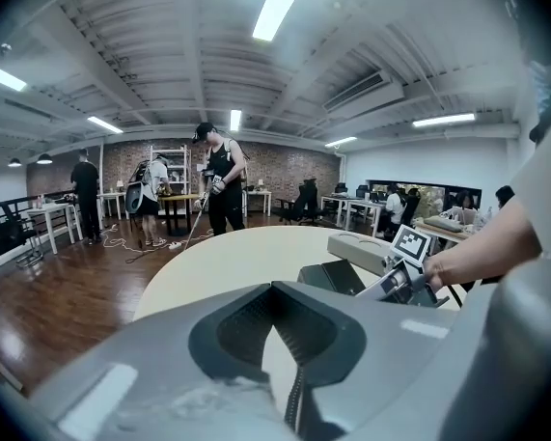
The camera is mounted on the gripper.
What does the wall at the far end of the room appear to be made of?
The far wall appears to be made of brick.
depth of the person located at (x=216, y=175)
(in metres) Tell me briefly.
Looks like 1.38 m.
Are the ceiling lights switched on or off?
Switched on
Distance of point (x=289, y=99) from the lens (metres)? Tell me briefly.
Maybe 2.27 m.
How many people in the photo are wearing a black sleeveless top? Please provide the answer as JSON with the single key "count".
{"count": 1}
